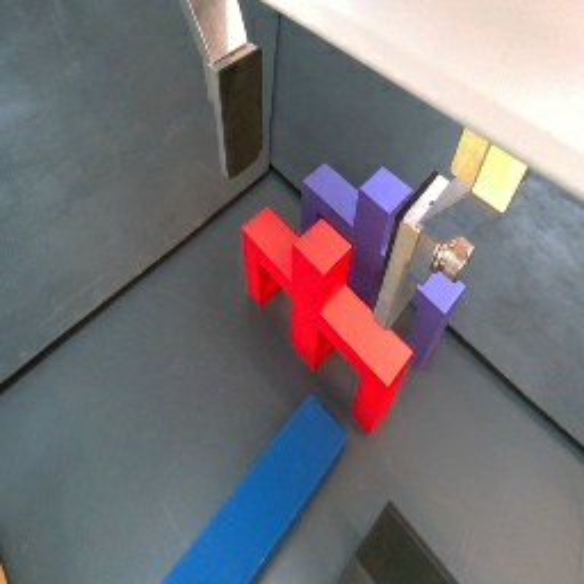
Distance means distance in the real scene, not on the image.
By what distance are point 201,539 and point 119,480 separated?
0.301 ft

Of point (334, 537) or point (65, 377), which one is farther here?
point (65, 377)

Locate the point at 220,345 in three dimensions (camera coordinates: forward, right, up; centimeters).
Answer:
(32.9, -6.0, -3.5)

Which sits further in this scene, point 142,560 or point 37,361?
point 37,361

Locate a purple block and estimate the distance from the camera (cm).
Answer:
[345,211], 31.8 cm

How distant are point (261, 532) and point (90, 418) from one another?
6.60 inches

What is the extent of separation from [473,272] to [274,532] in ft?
0.79

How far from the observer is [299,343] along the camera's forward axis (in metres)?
0.32

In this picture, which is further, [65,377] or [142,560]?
[65,377]

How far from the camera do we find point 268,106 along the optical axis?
425 millimetres

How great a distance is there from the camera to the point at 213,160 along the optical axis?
39.5 centimetres

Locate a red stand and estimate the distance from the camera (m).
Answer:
[318,297], 0.257 m

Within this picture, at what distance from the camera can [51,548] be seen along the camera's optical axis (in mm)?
252

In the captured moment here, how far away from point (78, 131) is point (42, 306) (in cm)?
12.3

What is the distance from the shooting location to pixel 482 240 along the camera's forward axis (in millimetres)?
314

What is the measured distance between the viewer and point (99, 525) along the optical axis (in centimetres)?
25.9

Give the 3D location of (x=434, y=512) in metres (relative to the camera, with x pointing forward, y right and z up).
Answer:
(0.264, 0.112, -0.122)

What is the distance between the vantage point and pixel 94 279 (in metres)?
0.34

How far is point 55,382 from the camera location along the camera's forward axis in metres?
0.31
